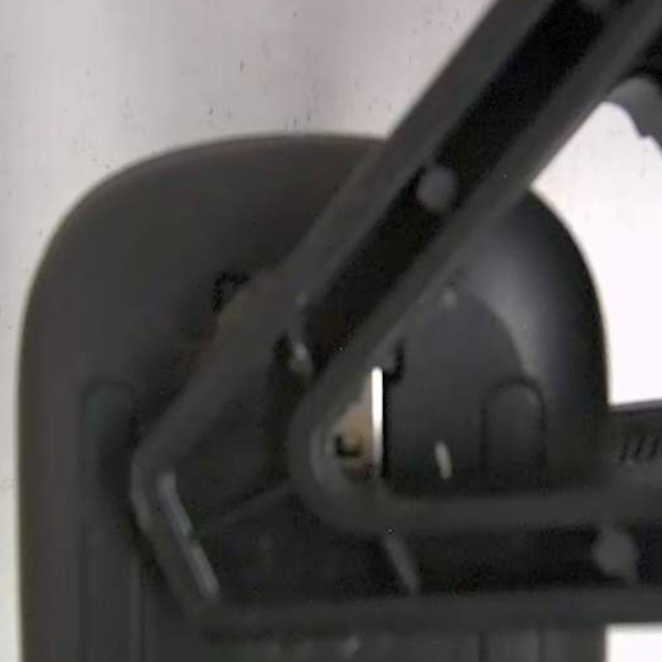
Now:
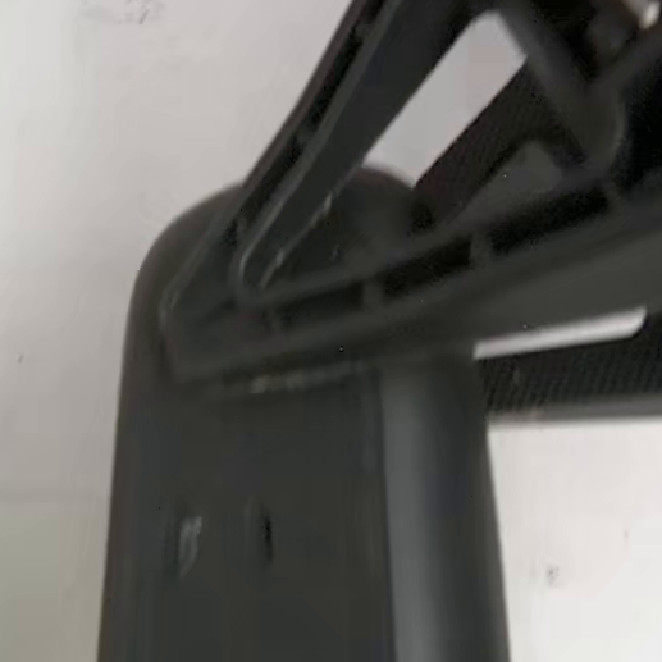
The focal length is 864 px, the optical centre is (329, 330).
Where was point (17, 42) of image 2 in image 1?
out of view
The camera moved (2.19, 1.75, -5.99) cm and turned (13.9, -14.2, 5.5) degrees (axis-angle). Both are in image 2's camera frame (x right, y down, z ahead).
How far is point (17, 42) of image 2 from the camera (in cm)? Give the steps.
Match in image 1: out of view, so can't triangulate
Depth ~ 37.5 cm
